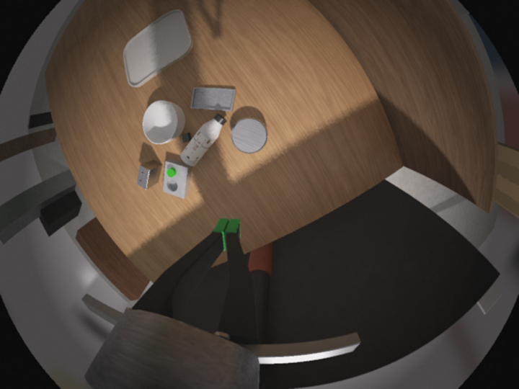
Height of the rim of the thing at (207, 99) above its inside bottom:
8 millimeters
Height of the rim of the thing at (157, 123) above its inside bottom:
47 millimeters
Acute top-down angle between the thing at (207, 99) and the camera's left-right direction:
10 deg
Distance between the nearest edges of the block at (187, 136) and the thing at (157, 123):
6 millimeters
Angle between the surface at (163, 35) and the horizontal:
0 deg
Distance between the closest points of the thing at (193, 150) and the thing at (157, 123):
40 millimeters
